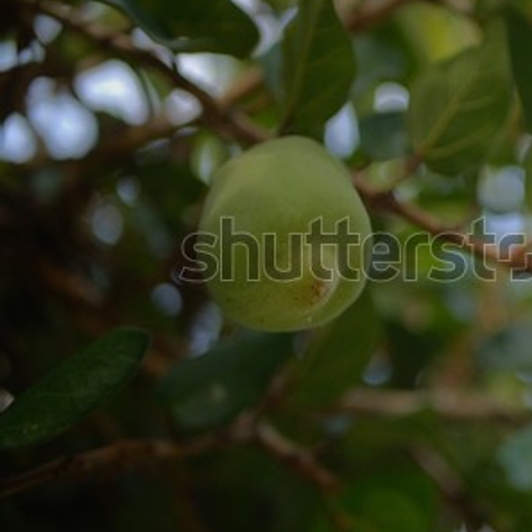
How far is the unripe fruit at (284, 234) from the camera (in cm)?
44.8
